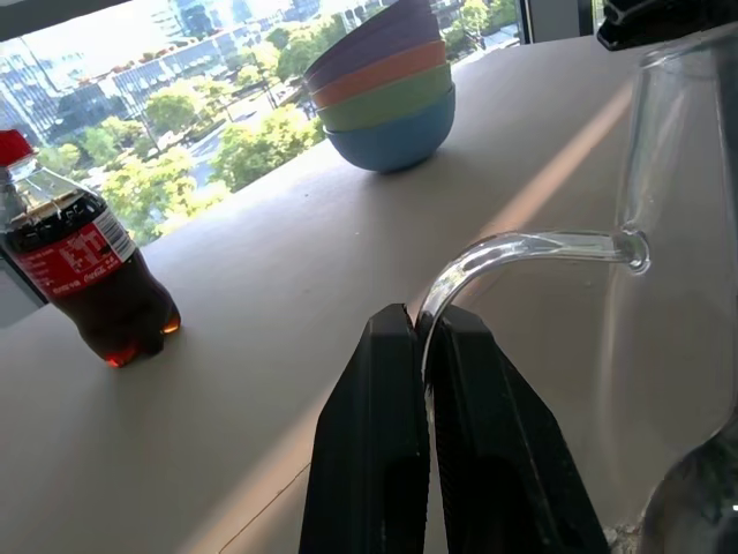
Q1. Give the depth of the stacked coloured bowls at <388, 97> relative to the camera. [cm]
A1. 36.6cm

Q2. please estimate depth for point <441, 45>
[cm]
A2. 35.2cm

Q3. distance from the stacked coloured bowls at <388, 97> to point <183, 320>? [cm]
A3. 23.2cm

